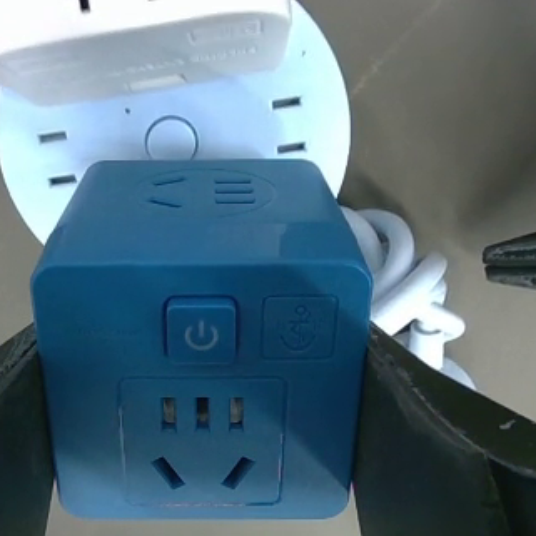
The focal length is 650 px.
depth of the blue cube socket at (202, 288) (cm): 11.0
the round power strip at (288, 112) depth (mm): 182
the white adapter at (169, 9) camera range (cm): 12.0
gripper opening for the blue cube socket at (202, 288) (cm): 5.8
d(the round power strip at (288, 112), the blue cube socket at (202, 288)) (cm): 8.8
